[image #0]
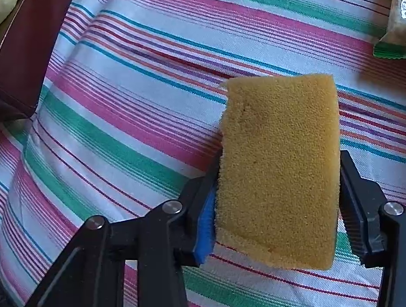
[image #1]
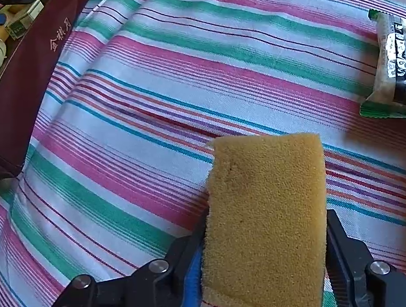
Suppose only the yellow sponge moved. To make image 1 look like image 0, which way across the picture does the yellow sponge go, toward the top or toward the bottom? toward the top
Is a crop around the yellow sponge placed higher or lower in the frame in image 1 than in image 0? lower
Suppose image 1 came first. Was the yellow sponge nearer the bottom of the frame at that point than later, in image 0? yes
